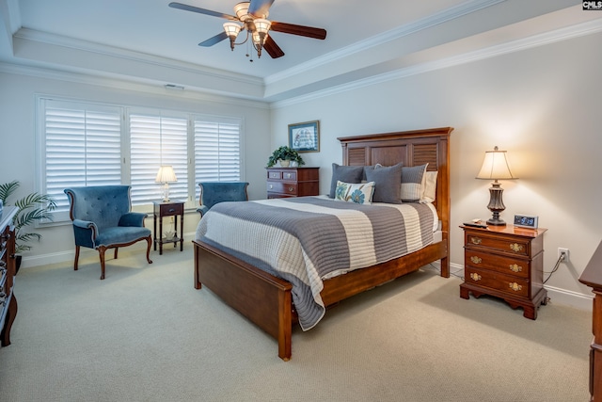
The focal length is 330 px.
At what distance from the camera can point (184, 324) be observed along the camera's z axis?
2619 millimetres

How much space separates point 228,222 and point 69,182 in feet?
9.22

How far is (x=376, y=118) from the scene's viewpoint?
4492 millimetres

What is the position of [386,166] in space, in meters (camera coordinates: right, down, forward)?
(1.09, -0.45, 4.19)

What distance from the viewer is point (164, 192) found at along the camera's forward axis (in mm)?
5117

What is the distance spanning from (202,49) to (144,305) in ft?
10.2

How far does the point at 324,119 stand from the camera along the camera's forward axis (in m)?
5.28

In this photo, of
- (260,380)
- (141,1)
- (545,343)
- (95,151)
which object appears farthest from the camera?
(95,151)

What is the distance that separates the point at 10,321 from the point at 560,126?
4641 mm

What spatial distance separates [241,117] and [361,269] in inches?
167

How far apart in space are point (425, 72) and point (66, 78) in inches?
179

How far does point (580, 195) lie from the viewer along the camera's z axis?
2.86 metres

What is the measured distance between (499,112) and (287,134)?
3.54 meters

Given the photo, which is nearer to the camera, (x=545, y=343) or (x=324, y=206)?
(x=545, y=343)

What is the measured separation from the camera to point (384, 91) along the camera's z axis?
4375mm

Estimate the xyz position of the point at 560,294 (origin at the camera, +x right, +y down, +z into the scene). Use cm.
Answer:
(238, 86, 301)

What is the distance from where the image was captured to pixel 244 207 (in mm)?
3055

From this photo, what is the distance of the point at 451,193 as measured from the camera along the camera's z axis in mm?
3750

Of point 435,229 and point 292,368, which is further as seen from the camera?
point 435,229

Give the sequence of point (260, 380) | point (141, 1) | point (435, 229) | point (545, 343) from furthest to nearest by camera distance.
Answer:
point (435, 229) > point (141, 1) > point (545, 343) > point (260, 380)

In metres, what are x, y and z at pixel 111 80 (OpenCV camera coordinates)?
(-2.64, -1.68, 4.56)

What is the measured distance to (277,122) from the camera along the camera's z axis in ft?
20.6
